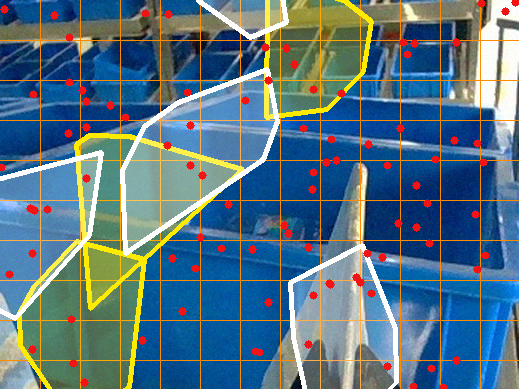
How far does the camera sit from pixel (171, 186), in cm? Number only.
82.0
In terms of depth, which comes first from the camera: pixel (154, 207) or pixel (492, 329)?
pixel (492, 329)
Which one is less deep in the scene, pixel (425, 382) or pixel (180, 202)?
pixel (425, 382)
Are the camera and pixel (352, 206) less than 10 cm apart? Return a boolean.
False
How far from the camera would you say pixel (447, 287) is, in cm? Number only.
36.1
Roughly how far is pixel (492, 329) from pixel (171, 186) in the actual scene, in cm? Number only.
53.3
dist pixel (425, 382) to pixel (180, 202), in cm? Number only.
49.4
